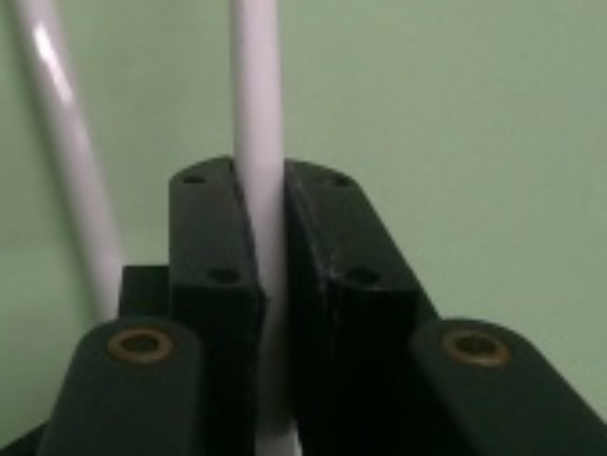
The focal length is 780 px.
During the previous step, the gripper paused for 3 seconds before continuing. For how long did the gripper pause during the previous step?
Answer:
3 seconds
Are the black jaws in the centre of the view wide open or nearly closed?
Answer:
The black jaws are nearly closed, with a white rod between them.
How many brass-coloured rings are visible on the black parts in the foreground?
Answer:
Two rings
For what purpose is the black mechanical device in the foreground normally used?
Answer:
It is a gripper, normally used for grasping and holding objects.
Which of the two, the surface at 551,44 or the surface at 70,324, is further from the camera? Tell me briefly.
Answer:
It would be the surface at 551,44.
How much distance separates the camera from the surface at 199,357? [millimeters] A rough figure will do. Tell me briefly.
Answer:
It's roughly 72 millimeters from the lens.
